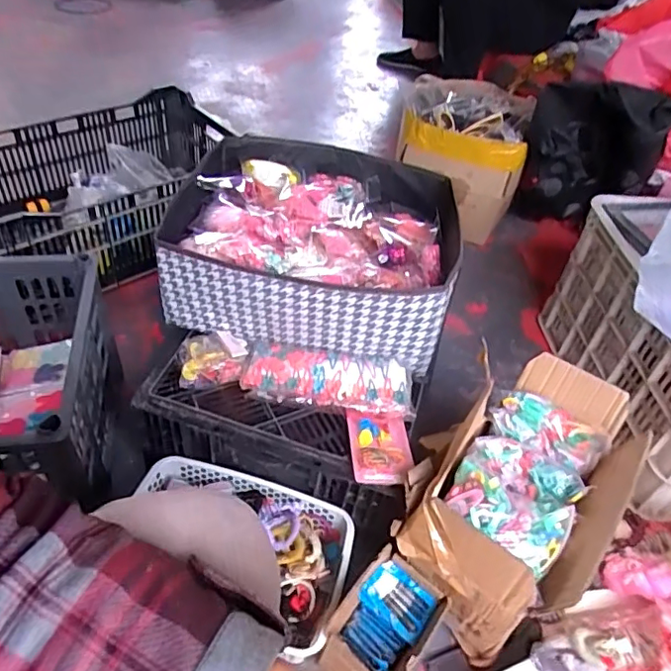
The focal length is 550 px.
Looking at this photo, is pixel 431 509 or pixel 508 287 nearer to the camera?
pixel 431 509

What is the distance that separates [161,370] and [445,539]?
446 mm

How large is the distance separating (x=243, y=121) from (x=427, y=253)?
4.237ft

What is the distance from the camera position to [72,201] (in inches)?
50.82

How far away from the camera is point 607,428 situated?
77.0 centimetres

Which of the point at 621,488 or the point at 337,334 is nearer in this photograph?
the point at 621,488

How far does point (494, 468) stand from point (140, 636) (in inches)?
21.35

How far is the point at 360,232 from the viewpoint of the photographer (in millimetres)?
831

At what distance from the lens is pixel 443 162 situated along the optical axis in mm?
1294

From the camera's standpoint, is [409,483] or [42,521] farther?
[409,483]

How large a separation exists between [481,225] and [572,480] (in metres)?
0.817

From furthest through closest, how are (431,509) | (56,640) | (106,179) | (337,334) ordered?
(106,179) → (337,334) → (431,509) → (56,640)

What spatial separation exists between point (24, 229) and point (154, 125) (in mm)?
590

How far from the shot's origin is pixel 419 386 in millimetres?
813

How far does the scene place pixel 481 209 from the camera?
1355 mm

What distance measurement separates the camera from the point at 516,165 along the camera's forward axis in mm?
1285

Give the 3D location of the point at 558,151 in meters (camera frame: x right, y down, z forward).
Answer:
(0.497, -0.411, 1.241)

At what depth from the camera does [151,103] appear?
138.4cm

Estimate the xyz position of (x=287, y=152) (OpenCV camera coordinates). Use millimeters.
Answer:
(-81, -306, 911)

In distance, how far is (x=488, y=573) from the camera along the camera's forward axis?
1.989ft

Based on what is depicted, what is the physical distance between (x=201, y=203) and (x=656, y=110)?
0.964m

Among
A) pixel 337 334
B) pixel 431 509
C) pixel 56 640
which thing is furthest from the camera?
pixel 337 334

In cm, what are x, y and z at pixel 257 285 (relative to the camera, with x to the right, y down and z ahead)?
(-10.1, -6.5, 71.0)
